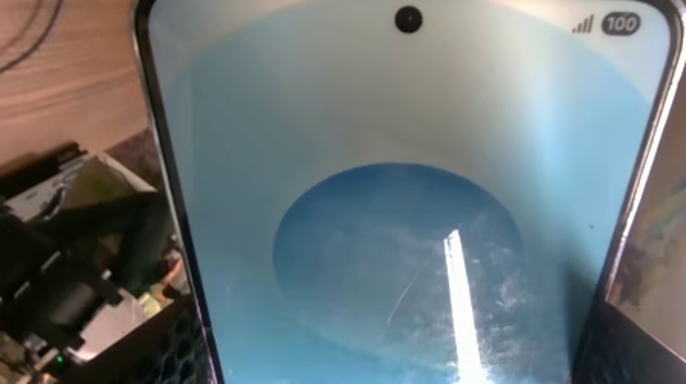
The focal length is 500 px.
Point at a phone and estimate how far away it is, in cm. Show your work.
Location: (406, 111)
Endpoints: (168, 191), (640, 191)
Span in the image = 640 − 168 = 472 px
True span ≈ 7.1 cm
Depth = focal length × true span ÷ span in the image = 500 × 7.1 ÷ 472 = 7.5 cm
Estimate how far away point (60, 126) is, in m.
0.529
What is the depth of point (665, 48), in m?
0.065
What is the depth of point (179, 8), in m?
0.064
